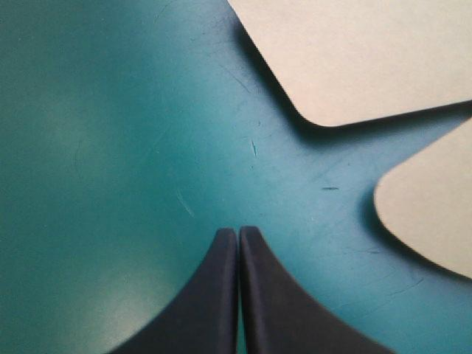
Query: Does the end effector need a leftward or rightward shift to align with the lid at [369, 51]? Tell me briefly.
Result: Right, no doubt.
Query: Give me the range from the camera to the lid at [369, 51]. Tell me briefly.
Result: About 234 mm from the camera.
Query: Teleop check: in the wrist view, should I jog up or down to line up with the lid at [369, 51], and how far? Tell me briefly.
Result: The lid at [369, 51] is 53 mm up.
